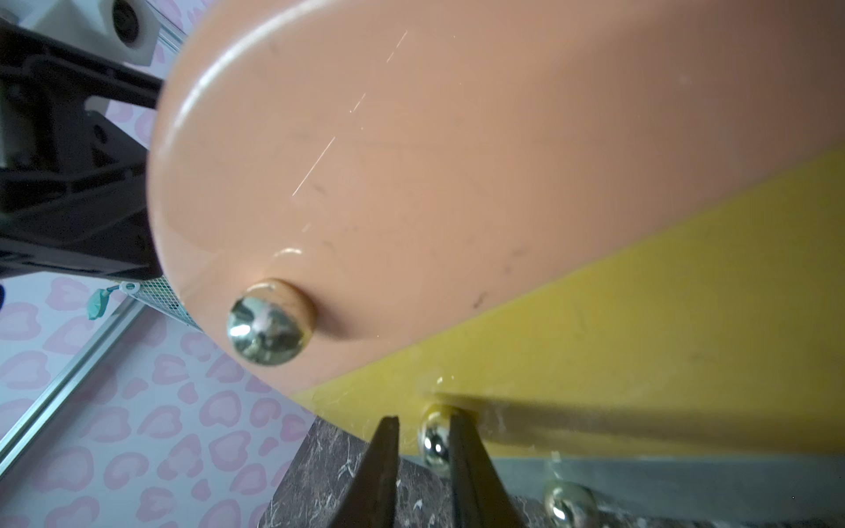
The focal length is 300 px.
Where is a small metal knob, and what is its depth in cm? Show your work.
Position in the image: (265, 299)
Opposite edges: (240, 297), (301, 350)
Apparent size = sqrt((301 - 240)**2 + (350 - 297)**2) = 81 px
Physical size ~ 1.9 cm
Depth = focal length * physical size / apparent size = 300 * 1.9 / 81 = 7.0 cm
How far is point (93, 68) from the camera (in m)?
0.102
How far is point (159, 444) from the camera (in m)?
0.553
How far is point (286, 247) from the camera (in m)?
0.064
